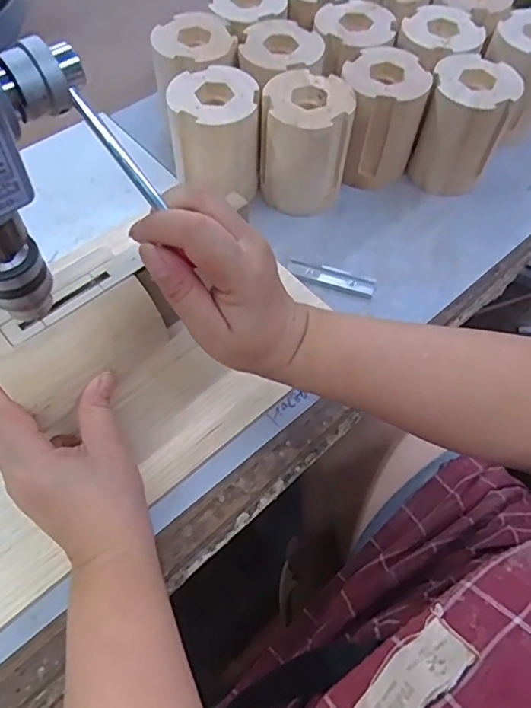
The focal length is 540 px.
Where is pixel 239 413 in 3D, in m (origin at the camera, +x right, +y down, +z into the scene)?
(-0.018, 0.042, 0.377)

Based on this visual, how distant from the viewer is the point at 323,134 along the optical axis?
1.462 feet

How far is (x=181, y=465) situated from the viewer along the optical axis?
1.190 feet

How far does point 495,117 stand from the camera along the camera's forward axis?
47.0 centimetres

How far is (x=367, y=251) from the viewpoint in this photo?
0.507 metres

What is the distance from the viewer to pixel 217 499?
40.4cm

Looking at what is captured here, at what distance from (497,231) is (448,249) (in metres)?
0.065

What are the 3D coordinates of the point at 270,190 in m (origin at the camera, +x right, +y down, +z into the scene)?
(0.005, -0.154, 0.511)

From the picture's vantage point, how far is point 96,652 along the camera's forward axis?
257mm

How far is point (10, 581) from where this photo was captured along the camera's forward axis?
32.5cm

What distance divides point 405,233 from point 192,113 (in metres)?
0.222

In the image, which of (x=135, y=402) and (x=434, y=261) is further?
(x=434, y=261)

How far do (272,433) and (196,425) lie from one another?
0.068 metres

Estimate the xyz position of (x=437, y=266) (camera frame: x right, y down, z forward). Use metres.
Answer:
(0.157, -0.079, 0.492)

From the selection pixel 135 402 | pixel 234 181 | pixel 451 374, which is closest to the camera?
pixel 451 374

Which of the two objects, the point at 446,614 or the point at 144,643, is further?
the point at 144,643

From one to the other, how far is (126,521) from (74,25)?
616 millimetres

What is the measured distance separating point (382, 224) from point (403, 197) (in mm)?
44

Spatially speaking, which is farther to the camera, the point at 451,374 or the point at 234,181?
the point at 234,181

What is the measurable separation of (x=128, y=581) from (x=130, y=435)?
0.111 meters

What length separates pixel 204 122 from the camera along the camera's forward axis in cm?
43.7

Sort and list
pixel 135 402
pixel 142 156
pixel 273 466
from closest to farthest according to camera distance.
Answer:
1. pixel 135 402
2. pixel 273 466
3. pixel 142 156

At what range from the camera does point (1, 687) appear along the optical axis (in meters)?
0.338
